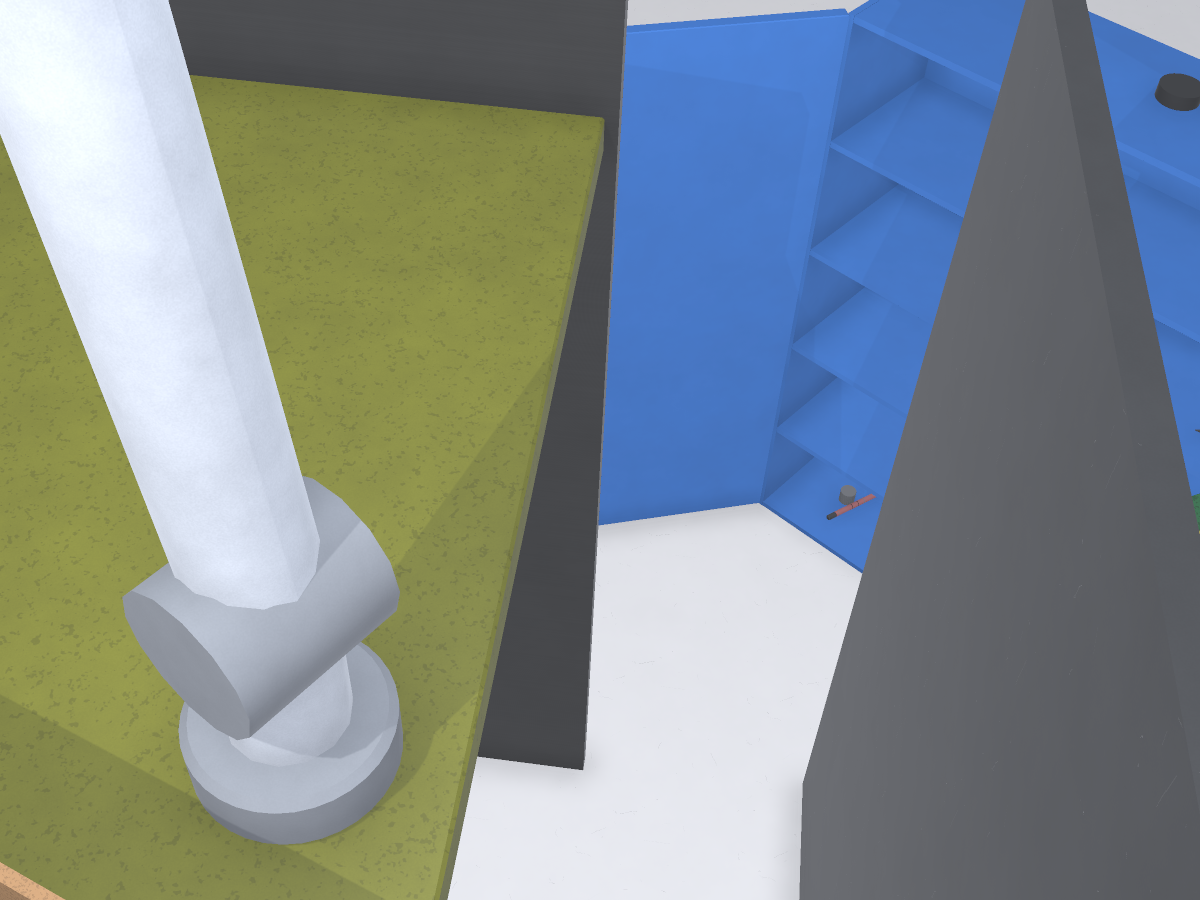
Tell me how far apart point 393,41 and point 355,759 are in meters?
0.544

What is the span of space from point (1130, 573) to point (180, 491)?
1.204ft

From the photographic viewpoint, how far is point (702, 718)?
1680 millimetres

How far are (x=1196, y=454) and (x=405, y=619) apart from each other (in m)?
0.986

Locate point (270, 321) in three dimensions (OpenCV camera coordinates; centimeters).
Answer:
(-19.3, -7.5, 82.4)

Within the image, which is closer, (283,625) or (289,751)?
(283,625)

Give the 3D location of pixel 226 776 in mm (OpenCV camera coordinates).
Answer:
(-155, 135, 585)

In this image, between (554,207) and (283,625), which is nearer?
(283,625)

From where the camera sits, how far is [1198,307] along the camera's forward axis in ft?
4.324

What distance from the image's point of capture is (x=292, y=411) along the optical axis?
775 millimetres

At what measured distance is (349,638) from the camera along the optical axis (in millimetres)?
545

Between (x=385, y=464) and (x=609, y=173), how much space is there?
0.352m

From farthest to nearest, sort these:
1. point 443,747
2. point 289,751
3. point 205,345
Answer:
1. point 443,747
2. point 289,751
3. point 205,345

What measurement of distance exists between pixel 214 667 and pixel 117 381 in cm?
11.9

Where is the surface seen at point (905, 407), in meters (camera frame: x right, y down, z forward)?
(0.353, -0.049, 1.626)

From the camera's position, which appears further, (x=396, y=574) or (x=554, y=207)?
(x=554, y=207)

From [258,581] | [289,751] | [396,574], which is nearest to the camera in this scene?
[258,581]

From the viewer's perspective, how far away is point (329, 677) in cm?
56.6

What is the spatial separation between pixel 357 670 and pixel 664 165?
0.939m

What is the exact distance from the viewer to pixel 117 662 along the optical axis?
661 millimetres

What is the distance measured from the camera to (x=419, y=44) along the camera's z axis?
951 mm

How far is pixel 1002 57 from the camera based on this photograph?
4.360 feet

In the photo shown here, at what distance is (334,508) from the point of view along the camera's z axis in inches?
21.26
